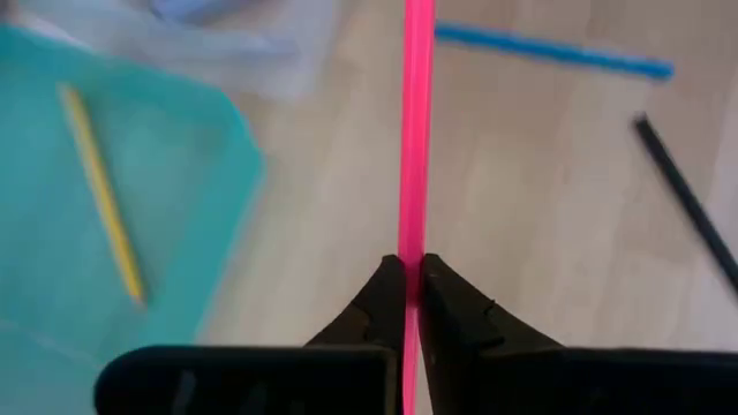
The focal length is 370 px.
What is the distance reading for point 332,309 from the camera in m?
0.225

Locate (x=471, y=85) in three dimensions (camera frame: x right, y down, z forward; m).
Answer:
(0.065, -0.082, 0.244)

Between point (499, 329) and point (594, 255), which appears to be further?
point (594, 255)

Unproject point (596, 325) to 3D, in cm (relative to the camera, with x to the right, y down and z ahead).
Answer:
(12.9, 6.6, 21.3)

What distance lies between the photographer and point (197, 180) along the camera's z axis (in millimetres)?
246

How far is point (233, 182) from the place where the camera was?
24.1 cm

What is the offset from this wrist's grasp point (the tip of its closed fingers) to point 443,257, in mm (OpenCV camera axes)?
(33, 9, 117)

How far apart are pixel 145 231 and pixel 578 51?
0.306 meters

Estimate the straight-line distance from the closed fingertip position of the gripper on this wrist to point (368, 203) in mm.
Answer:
129

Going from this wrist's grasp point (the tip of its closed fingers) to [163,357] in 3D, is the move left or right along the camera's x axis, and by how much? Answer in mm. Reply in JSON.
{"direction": "left", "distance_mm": 30}

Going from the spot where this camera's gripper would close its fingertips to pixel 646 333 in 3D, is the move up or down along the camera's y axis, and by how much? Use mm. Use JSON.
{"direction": "down", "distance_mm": 51}

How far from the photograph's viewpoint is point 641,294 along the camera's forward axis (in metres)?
0.214

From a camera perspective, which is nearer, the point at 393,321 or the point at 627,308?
the point at 393,321

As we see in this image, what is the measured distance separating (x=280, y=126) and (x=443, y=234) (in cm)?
12.8

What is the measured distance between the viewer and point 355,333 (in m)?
0.062

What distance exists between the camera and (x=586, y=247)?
22.1 cm

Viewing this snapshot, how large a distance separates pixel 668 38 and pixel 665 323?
180 mm

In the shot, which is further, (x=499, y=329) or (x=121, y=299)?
(x=121, y=299)

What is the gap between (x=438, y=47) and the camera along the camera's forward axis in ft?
0.823

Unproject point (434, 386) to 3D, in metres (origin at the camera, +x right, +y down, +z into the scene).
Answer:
(0.013, 0.037, 0.079)

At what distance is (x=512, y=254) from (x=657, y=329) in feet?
0.294

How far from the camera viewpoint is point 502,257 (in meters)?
0.224

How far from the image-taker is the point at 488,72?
24.5cm

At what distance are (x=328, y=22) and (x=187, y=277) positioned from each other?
7.61 inches

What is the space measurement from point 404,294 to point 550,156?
0.191 m
